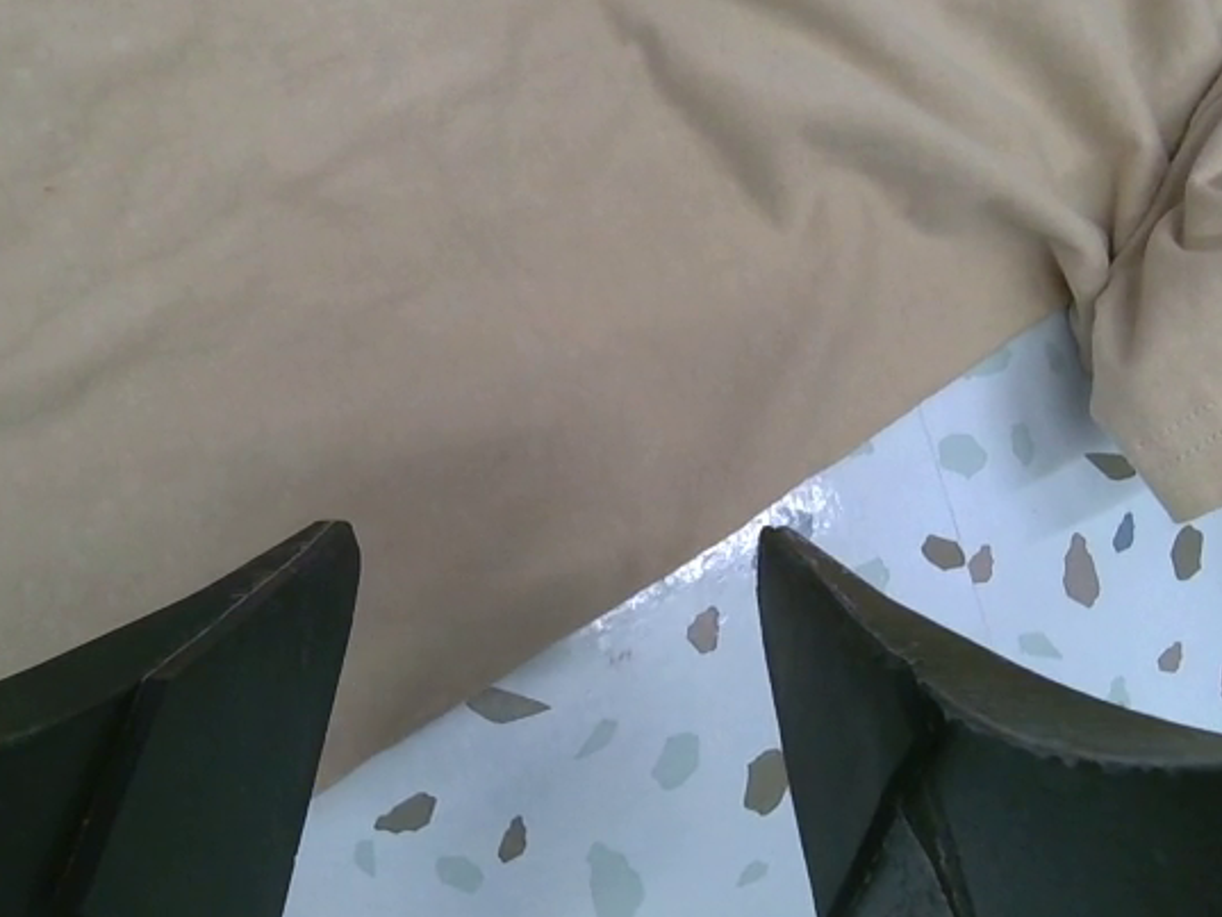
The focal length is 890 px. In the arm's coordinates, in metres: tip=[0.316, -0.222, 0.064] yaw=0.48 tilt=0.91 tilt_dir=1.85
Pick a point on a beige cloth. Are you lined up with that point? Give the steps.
Beige cloth: at (501, 208)
Spot straight below the gripper: (505, 518)
Gap right in the image ≈ -0.001 m
Gap up in the image ≈ 0.069 m
Image right, in the arm's axes = (cos(yaw), sin(yaw)) = (cos(0.48), sin(0.48)) = (0.887, 0.462)
Image up, in the arm's axes = (-sin(yaw), cos(yaw)) = (-0.462, 0.887)
Move = gap right × image right + gap up × image up = -0.001 × (0.887, 0.462) + 0.069 × (-0.462, 0.887) = (-0.033, 0.061) m
Target = tip + move = (0.316, -0.222) + (-0.033, 0.061) = (0.283, -0.161) m
Length of the move = √((-0.033)² + 0.061²) = 0.069 m
Lined up (within 0.02 m)? 0.069 ≥ 0.02, so no
